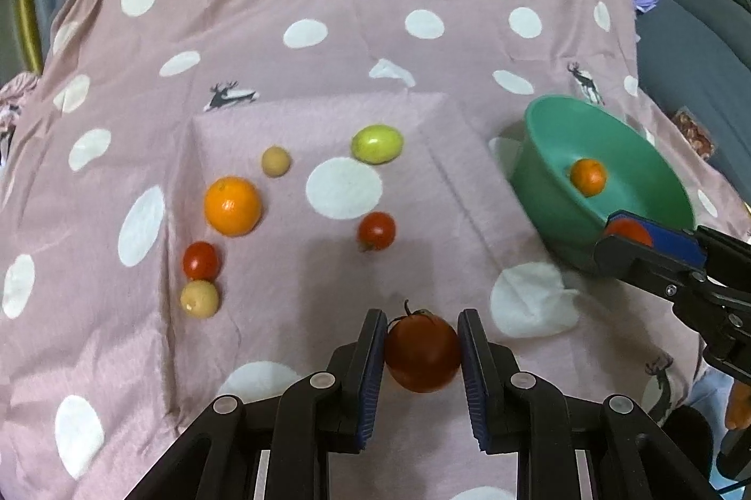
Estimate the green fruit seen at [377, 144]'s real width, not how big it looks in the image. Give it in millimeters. Roughly 47 mm.
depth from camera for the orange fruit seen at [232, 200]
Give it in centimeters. Roughly 20.7 cm.
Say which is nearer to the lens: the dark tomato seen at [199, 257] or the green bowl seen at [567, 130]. The dark tomato.
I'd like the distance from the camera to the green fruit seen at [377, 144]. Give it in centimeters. Roughly 28.3 cm.
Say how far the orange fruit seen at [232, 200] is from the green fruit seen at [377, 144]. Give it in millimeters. Roughly 134 mm.
